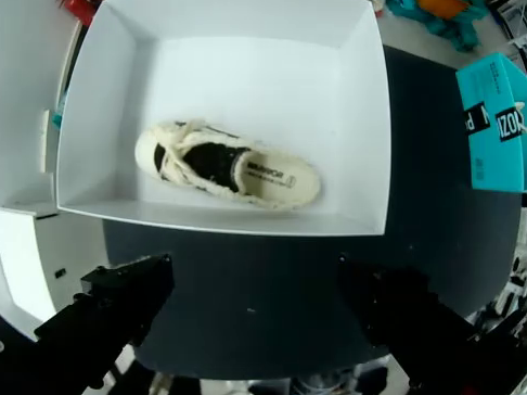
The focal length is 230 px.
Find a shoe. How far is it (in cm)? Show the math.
Pixel: (200, 156)
Opposite edges: (219, 197), (236, 136)
Apparent size = √((236 − 219)² + (197 − 136)²) = 63 px
Actual size ≈ 7.8 cm
Distance = focal length × actual size / apparent size = 230 × 7.8 / 63 = 28.5 cm
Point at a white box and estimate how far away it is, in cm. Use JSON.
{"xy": [272, 61], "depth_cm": 34.1}
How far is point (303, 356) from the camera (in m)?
0.351
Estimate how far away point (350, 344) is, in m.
0.352
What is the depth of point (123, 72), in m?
0.313
